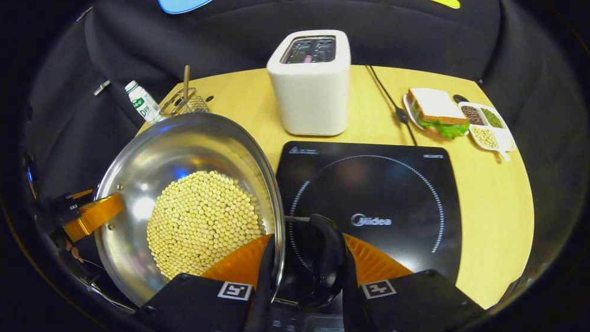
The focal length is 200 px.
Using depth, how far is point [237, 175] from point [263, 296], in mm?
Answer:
About 147 mm apart.
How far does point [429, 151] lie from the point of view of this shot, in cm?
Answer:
Point [429, 151] sits about 24.6 cm away.
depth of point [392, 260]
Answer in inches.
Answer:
The camera is 3.4 in from point [392, 260].
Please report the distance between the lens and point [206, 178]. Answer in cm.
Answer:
I'd estimate 21.1 cm.
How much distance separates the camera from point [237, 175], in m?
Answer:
Roughly 0.194 m from the viewpoint.
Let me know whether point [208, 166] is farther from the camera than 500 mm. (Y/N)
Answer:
N
